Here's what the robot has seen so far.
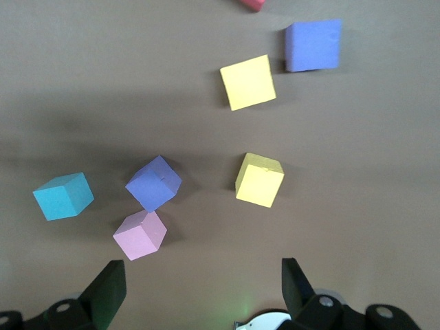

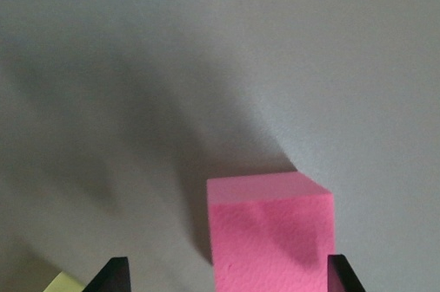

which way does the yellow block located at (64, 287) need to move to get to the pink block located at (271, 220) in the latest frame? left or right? right
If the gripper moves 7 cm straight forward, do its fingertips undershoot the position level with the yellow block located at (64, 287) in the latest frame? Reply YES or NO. NO
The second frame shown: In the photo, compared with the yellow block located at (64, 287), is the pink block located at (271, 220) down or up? up
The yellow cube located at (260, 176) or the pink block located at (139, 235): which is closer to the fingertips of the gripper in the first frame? the yellow cube
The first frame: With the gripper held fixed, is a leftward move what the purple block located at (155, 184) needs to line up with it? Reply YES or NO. NO
